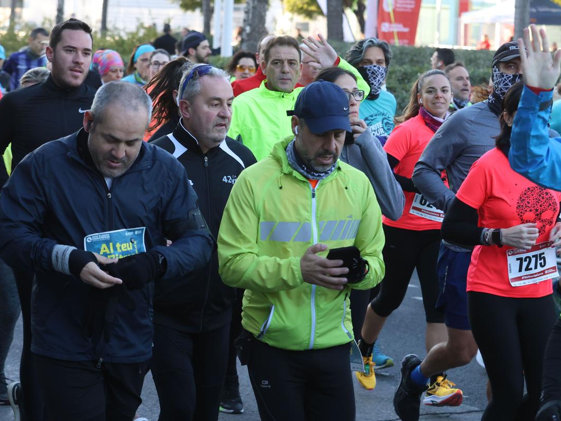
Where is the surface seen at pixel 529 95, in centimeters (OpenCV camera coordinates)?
(89, -41, 448)

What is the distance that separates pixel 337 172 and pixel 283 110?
2.55m

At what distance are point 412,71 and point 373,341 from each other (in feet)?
44.4

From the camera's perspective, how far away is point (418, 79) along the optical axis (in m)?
8.54

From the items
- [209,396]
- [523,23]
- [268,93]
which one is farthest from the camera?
[523,23]

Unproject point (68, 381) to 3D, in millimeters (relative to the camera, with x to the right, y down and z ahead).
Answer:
(-753, 606, 4528)

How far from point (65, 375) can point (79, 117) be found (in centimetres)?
241

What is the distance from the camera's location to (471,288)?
5768 mm

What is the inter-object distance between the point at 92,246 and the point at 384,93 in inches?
211

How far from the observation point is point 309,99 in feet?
15.5

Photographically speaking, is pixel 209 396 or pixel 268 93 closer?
pixel 209 396

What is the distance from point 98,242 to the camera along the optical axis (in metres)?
4.57

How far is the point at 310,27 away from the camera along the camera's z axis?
80.1 metres

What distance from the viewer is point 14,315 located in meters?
7.44

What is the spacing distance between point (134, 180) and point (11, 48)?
100 ft

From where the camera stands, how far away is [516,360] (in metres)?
5.63

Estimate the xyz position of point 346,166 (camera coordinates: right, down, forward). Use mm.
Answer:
(260, -173, 4980)

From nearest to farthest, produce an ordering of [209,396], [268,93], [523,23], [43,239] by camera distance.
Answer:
[43,239], [209,396], [268,93], [523,23]

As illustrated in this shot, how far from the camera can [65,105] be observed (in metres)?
6.68

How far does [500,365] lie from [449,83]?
3.39 metres

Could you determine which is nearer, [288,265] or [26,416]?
[288,265]

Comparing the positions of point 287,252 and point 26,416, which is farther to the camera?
point 26,416

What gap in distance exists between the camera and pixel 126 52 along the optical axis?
102 ft
